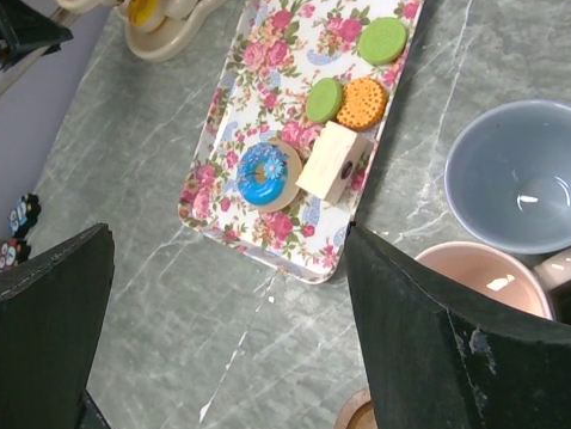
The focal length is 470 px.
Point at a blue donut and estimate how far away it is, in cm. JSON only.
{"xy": [264, 154], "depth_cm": 44.8}
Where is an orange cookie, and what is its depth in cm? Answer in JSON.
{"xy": [364, 98], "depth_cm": 42.0}
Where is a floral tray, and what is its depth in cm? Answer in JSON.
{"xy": [301, 23], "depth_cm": 50.0}
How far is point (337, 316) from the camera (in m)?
0.408
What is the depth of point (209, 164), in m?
0.542
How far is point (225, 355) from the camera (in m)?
0.475
